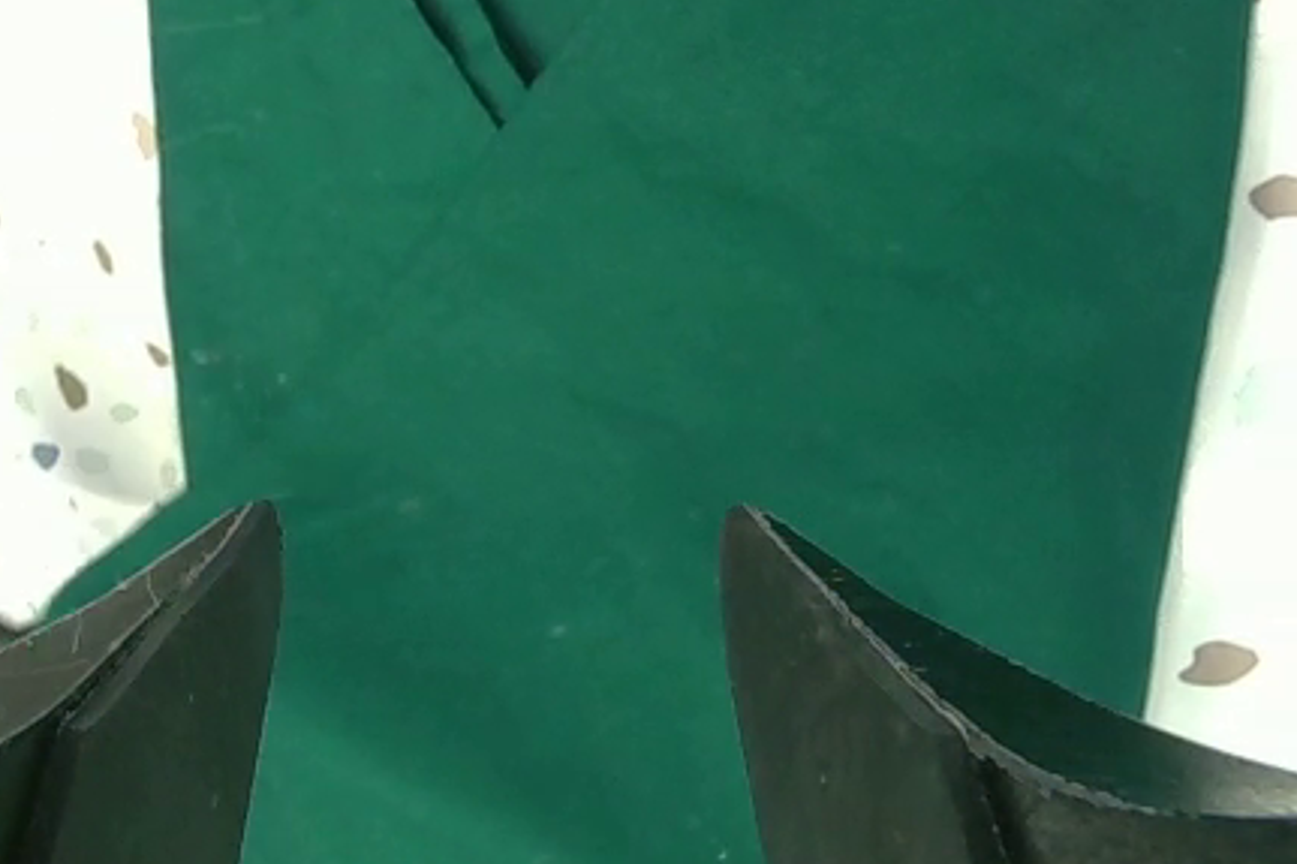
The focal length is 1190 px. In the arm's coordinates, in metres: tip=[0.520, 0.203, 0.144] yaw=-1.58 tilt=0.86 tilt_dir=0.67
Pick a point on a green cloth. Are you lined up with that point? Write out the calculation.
Green cloth: at (702, 64)
Where the gripper would land if it went straight down: (828, 375)
Error right in the image ≈ -0.033 m
Error up in the image ≈ 0.060 m
Image right, in the arm's axes = (cos(yaw), sin(yaw)) = (cos(-1.58), sin(-1.58)) = (-0.009, -1.000)
Image up, in the arm's axes = (-sin(yaw), cos(yaw)) = (1.000, -0.009)
Move = error right × image right + error up × image up = -0.033 × (-0.009, -1.000) + 0.060 × (1.000, -0.009) = (0.060, 0.032) m
Goal = tip + move = (0.520, 0.203) + (0.060, 0.032) = (0.580, 0.235) m
Length of the move = √(0.060² + 0.032²) = 0.068 m
Lined up (within 0.02 m)? 0.068 ≥ 0.02, so no
